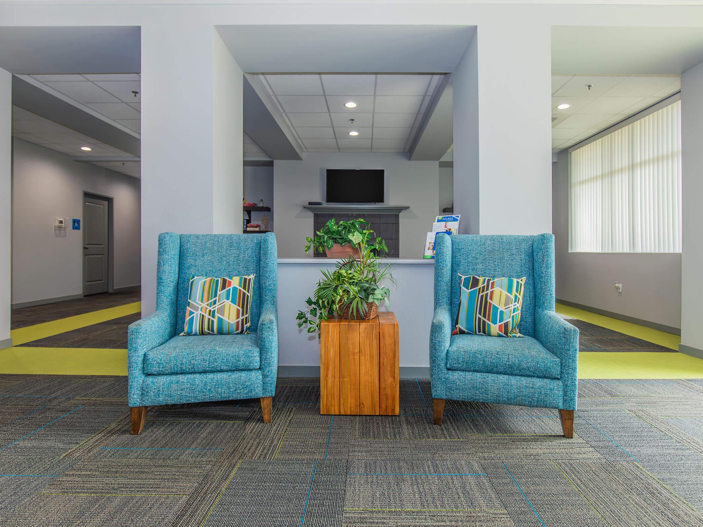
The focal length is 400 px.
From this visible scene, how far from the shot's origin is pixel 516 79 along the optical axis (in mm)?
2941

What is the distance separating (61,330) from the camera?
4705mm

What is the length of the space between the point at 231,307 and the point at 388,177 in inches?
220

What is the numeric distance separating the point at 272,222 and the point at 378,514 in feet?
22.9

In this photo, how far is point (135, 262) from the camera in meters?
9.73

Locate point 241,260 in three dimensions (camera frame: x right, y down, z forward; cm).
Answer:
(-70, -2, 255)

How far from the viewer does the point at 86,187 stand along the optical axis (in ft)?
26.3

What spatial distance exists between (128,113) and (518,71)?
196 inches

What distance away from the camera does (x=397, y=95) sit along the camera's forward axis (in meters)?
4.78

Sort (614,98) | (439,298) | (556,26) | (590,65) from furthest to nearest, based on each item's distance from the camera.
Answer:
(614,98) → (590,65) → (556,26) → (439,298)

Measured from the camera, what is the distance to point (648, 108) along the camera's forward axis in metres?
4.90

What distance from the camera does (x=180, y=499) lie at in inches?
59.4

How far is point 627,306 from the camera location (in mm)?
5260

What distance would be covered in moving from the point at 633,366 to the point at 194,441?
3.33 metres

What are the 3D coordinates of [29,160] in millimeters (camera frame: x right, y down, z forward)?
(-5340, -1704, 6689)

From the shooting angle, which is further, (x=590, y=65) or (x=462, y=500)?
(x=590, y=65)

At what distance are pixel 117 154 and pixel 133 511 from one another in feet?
25.6

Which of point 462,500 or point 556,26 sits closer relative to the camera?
point 462,500

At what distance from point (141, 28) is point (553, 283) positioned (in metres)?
3.42

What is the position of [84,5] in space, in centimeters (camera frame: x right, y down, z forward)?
(-201, -194, 303)

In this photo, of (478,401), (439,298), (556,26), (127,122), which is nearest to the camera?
(478,401)

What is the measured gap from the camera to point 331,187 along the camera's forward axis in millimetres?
7353

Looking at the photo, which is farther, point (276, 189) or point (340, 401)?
point (276, 189)
